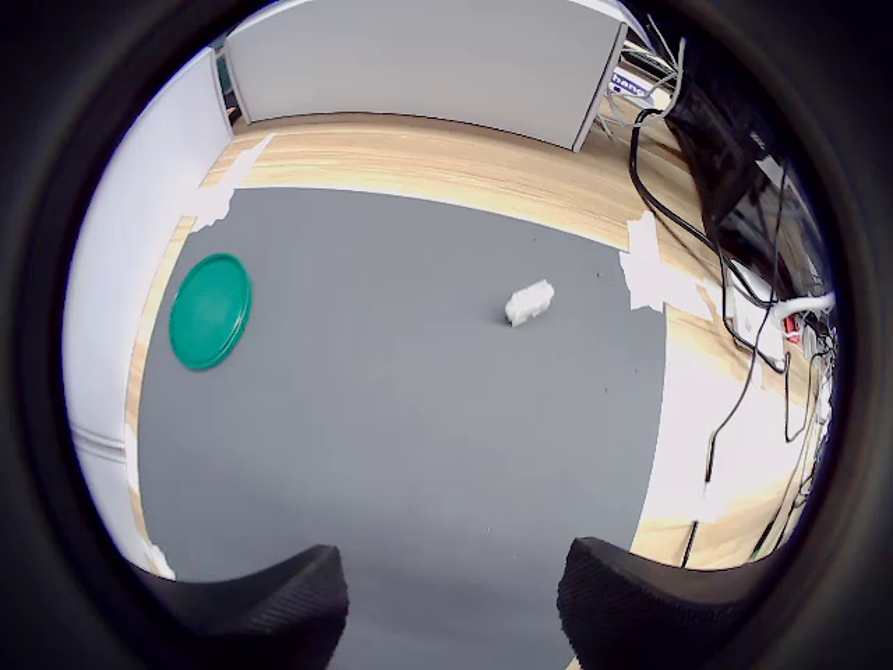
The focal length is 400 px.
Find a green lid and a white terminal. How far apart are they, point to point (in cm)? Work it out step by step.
Green lid: at (212, 303), depth ~ 23.0 cm
White terminal: at (528, 303), depth ~ 21.9 cm
Gap across the image ~ 21.4 cm
Depth gap = 23.0 - 21.9 = 1.1 cm
Total distance = sqrt(gap across the image**2 + depth gap**2) = sqrt(21.4**2 + 1.1**2) = 21.4 cm
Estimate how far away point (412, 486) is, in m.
0.206
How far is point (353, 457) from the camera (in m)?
0.210
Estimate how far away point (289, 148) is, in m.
0.278
